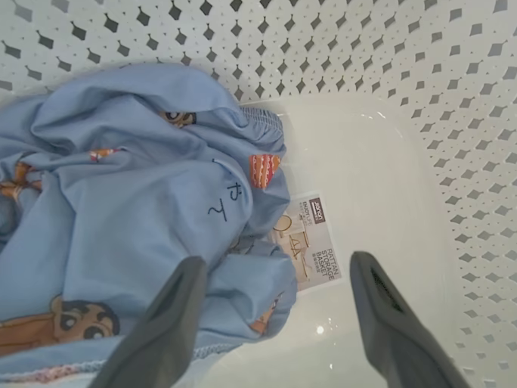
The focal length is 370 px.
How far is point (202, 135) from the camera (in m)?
0.176
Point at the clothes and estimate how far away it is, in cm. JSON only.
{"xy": [93, 209], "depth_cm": 14.0}
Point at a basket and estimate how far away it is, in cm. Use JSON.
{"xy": [487, 124], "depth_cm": 18.0}
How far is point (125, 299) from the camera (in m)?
0.149
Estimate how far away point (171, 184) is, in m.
0.160
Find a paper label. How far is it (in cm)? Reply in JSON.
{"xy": [308, 237], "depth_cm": 21.3}
